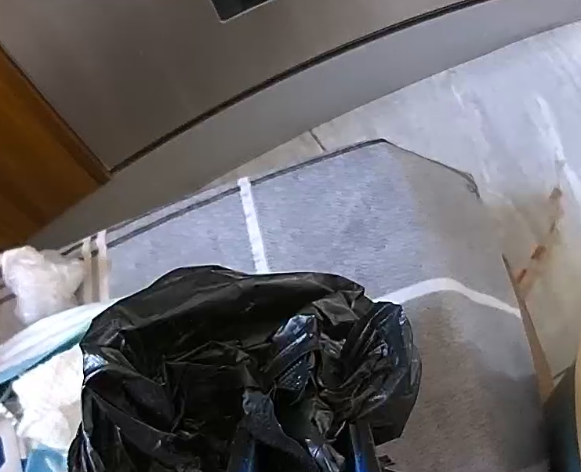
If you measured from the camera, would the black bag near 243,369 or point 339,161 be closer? black bag near 243,369
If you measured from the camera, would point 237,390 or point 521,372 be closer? point 237,390
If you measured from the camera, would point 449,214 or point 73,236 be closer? point 449,214
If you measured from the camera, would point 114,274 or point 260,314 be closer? point 260,314
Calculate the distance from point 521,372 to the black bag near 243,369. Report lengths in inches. 9.0
